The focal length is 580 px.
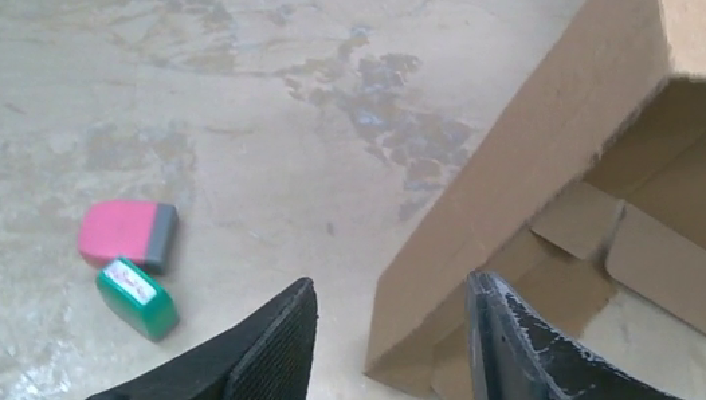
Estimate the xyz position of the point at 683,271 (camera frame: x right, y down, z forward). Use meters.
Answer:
(0.258, 0.056, 0.420)

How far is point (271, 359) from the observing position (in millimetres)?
103

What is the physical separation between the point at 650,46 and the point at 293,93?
38.2cm

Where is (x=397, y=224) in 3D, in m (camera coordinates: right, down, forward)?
(0.035, 0.019, 0.436)

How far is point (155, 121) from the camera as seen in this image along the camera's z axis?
1.475ft

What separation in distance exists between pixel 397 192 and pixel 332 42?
16.0 centimetres

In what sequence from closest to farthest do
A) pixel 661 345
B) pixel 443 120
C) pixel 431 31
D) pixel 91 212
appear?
pixel 91 212 < pixel 661 345 < pixel 443 120 < pixel 431 31

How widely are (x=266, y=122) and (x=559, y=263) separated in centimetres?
25.5

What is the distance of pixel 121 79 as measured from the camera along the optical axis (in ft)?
1.524

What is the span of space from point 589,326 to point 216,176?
29.8cm

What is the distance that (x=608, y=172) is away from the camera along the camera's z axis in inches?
15.88

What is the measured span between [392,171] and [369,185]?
24 millimetres

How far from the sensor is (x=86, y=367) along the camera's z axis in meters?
0.359

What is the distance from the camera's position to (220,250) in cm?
40.6

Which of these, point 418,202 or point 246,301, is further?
point 418,202

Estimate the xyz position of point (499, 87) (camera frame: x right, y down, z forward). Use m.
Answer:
(0.137, -0.104, 0.522)

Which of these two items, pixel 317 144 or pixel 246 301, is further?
pixel 317 144

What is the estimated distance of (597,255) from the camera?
437 mm

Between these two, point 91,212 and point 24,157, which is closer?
point 91,212

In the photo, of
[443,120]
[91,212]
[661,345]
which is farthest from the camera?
[443,120]

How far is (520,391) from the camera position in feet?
0.282

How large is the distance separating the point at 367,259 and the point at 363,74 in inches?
6.92

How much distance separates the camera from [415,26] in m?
0.546
